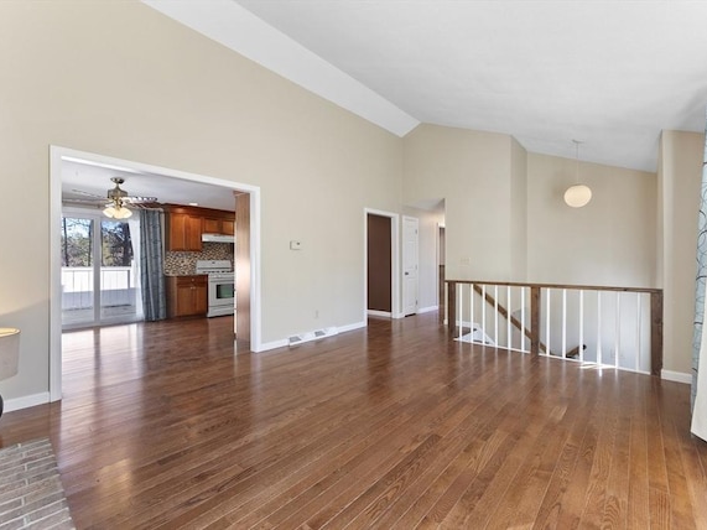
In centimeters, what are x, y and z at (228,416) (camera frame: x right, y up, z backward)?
(-95, -116, -269)

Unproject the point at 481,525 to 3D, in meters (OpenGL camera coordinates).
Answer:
(0.57, -1.17, -1.57)

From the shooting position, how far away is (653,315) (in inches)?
138

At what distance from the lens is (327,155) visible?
18.1 feet

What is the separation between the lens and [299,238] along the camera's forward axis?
5.07 meters

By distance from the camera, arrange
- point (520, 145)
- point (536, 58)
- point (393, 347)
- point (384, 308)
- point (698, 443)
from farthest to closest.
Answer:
point (384, 308), point (520, 145), point (393, 347), point (536, 58), point (698, 443)

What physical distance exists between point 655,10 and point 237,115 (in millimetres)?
3921

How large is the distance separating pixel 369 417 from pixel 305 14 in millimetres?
3813

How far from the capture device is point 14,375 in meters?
2.63

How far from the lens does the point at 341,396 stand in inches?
121

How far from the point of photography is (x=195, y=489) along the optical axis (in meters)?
1.82

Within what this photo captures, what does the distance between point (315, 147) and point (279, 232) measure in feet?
4.85

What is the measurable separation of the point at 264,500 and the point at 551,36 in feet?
11.7

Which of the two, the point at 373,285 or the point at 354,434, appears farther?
the point at 373,285

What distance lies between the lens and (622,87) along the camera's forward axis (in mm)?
2935

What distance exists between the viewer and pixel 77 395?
3147 millimetres

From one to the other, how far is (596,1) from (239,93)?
12.0 feet

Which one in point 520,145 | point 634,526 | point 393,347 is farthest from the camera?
point 520,145

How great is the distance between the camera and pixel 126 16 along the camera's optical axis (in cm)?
337

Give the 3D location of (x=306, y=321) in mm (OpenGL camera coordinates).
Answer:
(-691, -835, -5204)

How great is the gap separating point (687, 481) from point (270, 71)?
545 cm

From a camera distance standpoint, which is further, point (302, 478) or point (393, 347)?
point (393, 347)

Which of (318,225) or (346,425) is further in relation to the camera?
(318,225)
